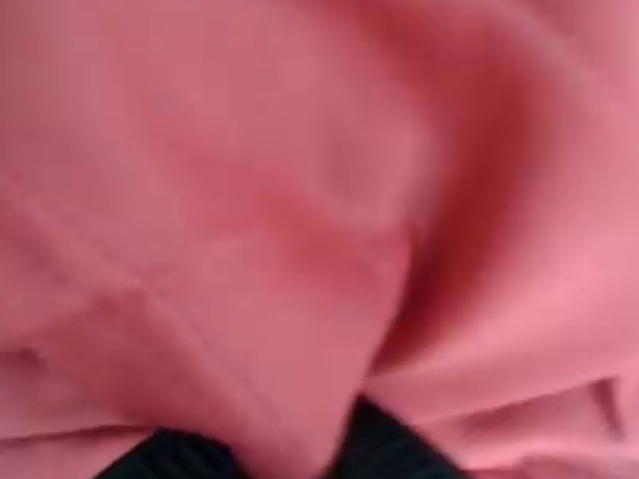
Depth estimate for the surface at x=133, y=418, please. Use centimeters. About 12.1 cm
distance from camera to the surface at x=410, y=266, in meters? About 0.120 m
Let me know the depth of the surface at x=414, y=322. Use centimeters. About 12.0 cm
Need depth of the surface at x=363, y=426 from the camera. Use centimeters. About 11.6 cm
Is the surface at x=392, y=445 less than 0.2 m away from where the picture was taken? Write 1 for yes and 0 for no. 1
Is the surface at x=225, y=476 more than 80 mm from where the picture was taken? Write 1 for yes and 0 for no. 1
